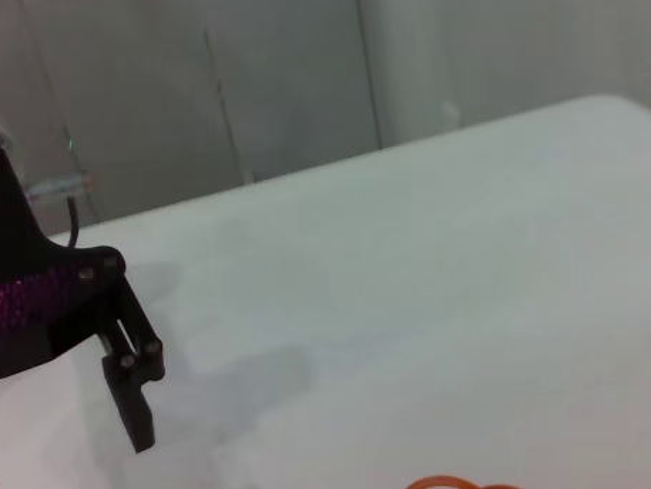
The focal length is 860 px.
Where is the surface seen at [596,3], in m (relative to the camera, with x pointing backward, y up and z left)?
(-0.934, 0.264, -0.296)

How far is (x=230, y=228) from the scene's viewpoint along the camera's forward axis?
68.4 cm

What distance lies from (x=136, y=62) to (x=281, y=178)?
1240 mm

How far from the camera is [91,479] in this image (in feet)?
1.516

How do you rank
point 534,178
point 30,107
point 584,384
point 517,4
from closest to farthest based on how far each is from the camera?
point 584,384 < point 534,178 < point 517,4 < point 30,107

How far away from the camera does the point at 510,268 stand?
576mm

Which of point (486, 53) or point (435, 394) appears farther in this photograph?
point (486, 53)

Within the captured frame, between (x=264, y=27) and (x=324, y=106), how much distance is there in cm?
24.2

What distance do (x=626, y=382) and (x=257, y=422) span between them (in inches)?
7.95

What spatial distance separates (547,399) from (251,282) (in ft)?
0.761

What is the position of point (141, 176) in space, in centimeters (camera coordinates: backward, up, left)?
(-200.3, 15.8, 42.3)

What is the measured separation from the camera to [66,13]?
1.796m

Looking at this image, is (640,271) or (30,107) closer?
(640,271)

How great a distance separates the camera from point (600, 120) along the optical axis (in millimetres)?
763

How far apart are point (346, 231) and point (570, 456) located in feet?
0.900

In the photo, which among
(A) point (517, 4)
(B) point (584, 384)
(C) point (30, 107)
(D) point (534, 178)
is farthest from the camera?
(C) point (30, 107)

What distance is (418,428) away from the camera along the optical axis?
18.03 inches

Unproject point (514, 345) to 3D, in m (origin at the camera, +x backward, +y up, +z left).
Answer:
(-0.507, -0.060, -0.111)

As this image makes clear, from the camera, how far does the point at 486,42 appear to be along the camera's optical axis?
127.6 centimetres

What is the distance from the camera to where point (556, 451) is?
43.0 centimetres

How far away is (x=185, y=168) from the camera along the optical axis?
2028 mm
